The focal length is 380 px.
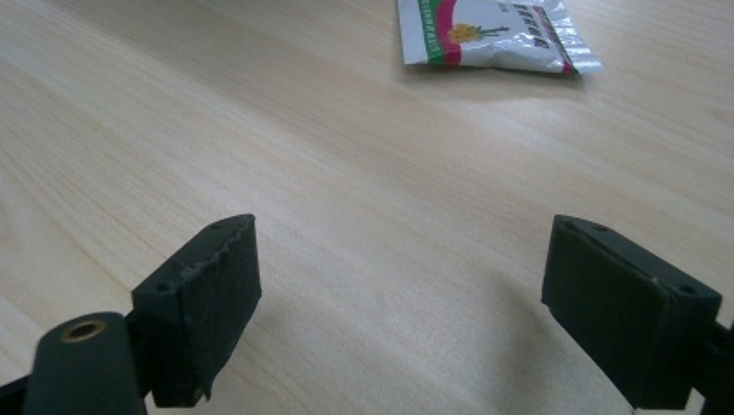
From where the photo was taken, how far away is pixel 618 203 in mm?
129

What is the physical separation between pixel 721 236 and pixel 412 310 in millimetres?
106

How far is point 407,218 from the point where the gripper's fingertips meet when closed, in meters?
0.012

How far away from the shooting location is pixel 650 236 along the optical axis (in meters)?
0.122

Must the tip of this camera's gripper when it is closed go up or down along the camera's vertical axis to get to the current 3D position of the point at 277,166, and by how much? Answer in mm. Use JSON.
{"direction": "up", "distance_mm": 21}

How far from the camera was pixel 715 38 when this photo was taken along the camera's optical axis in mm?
181

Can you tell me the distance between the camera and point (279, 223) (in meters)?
0.122

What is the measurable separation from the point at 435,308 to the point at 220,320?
60 mm

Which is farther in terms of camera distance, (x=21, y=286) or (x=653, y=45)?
(x=653, y=45)

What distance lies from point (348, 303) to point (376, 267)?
1.4 cm

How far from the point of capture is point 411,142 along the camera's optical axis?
0.462 ft

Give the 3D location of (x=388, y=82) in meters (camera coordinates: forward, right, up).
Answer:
(0.159, 0.009, 0.053)

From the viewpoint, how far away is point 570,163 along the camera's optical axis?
0.137 meters

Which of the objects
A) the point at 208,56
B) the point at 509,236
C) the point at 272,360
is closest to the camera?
the point at 272,360

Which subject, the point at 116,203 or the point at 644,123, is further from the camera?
the point at 644,123

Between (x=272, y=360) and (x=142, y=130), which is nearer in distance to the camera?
(x=272, y=360)

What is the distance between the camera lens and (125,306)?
10.6 centimetres

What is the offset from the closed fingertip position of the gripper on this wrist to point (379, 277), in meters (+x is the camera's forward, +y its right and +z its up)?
(0.000, -0.005, -0.014)

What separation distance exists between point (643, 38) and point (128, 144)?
23.3 cm

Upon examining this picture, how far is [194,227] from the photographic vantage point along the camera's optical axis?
12.0 centimetres

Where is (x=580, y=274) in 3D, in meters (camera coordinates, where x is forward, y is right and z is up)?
(0.078, 0.044, -0.014)

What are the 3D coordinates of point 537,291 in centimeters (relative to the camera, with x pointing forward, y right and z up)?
(11.1, 5.1, -2.5)

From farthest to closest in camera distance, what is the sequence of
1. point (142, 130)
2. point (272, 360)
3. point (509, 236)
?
1. point (142, 130)
2. point (509, 236)
3. point (272, 360)

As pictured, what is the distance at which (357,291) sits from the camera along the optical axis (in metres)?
0.110

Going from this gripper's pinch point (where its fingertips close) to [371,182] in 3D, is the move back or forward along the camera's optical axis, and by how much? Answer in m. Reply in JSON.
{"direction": "forward", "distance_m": 0.019}

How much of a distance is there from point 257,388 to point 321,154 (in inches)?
3.08

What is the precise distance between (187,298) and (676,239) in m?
0.143
